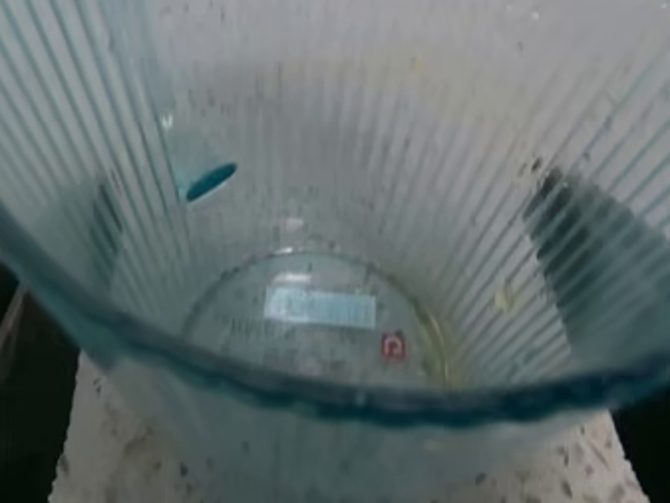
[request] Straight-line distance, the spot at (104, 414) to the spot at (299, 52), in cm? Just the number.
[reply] 9.0
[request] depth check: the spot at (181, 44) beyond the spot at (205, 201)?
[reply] no
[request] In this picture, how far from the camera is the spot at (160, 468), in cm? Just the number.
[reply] 13.7
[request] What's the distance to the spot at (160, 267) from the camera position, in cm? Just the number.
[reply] 13.9
